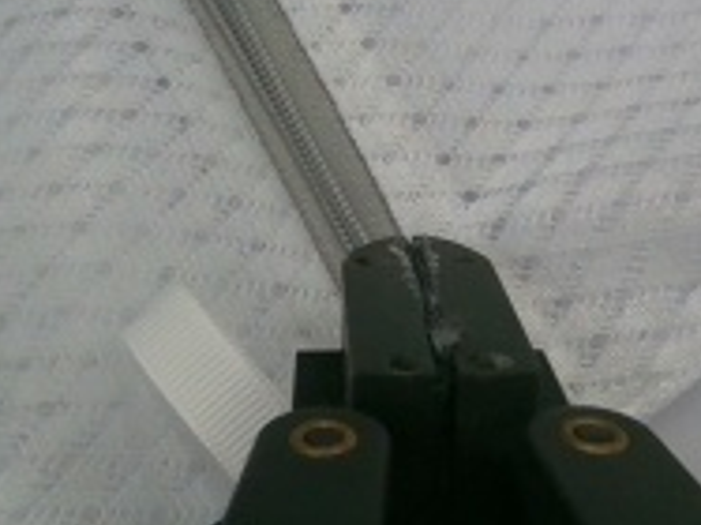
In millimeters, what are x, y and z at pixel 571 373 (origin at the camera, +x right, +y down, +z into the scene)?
(25, 13, 93)

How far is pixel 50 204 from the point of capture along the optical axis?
11.2cm

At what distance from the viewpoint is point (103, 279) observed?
0.345ft

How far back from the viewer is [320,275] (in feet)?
0.332

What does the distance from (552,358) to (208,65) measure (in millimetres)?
65

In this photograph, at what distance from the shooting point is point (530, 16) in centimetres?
13.2

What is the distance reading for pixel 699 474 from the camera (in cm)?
9.8

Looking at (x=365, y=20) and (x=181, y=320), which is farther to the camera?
(x=365, y=20)

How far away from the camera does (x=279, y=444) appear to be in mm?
68

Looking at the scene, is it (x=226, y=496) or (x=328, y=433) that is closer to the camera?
(x=328, y=433)

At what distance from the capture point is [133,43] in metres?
0.125

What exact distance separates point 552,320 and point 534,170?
0.074 feet

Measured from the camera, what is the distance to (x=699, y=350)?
4.05 inches

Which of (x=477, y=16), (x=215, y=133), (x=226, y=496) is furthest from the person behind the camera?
(x=477, y=16)

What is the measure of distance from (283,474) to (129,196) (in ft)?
0.191

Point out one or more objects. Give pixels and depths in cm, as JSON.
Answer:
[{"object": "zipper tape", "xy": [313, 140], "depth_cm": 10.9}]

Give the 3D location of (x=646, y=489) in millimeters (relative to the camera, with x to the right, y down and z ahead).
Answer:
(23, 17, 62)
